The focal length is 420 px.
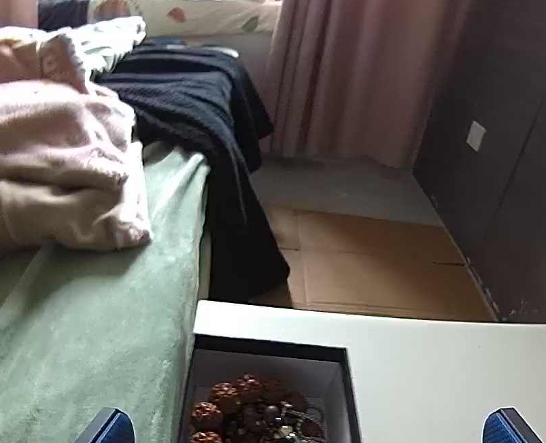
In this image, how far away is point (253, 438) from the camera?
227 millimetres

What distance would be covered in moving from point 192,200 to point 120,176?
120 millimetres

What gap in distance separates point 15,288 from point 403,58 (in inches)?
58.44

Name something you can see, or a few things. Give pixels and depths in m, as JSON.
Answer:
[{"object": "white table", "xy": [466, 415], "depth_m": 0.283}, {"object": "black garment", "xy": [208, 123], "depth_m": 0.690}]

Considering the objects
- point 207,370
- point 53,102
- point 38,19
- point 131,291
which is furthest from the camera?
point 38,19

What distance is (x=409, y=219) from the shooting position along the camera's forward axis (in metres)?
1.45

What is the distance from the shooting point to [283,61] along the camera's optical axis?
1.45m

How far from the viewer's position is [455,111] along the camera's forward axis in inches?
56.12

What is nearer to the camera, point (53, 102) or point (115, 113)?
point (53, 102)

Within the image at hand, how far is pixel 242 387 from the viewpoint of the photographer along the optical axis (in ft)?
0.77

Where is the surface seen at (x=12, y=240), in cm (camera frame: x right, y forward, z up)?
(-25.8, 35.7, -0.9)

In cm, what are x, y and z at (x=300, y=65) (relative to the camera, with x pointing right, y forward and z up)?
(8.8, 143.3, 56.5)

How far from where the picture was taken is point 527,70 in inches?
39.07

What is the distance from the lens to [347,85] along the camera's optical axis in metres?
1.52

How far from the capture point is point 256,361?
10.18 inches

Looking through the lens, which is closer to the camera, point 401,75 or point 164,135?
point 164,135

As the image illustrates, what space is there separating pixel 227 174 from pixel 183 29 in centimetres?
106.0

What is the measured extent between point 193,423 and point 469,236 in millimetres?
1244
